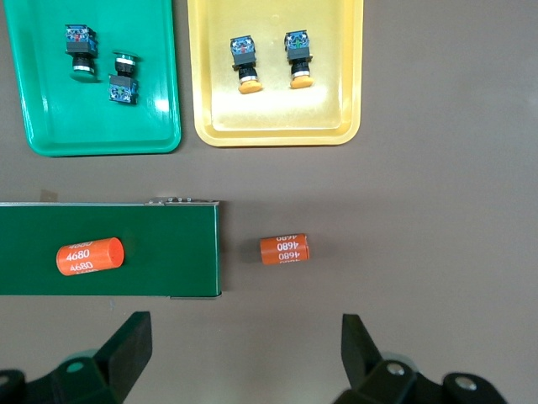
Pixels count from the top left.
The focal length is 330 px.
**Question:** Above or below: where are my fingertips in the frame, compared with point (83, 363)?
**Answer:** above

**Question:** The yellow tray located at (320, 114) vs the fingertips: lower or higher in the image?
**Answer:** higher

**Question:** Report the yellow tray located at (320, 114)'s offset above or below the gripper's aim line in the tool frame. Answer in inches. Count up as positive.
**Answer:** 6

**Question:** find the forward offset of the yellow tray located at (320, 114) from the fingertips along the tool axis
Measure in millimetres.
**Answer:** 400

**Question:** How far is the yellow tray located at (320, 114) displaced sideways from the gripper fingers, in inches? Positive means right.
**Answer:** 4

